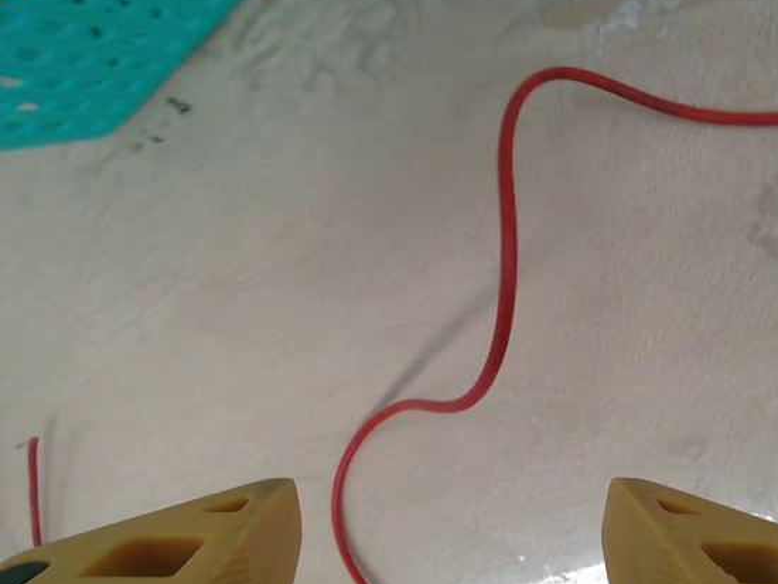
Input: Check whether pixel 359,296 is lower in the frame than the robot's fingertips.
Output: No
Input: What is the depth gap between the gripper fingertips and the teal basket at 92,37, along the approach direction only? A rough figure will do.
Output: 10cm
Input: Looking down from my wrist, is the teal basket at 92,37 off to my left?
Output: Yes
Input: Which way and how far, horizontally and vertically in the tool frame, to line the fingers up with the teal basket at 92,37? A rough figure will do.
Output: Left: 10cm / up: 7cm
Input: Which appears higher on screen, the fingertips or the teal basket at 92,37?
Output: The teal basket at 92,37
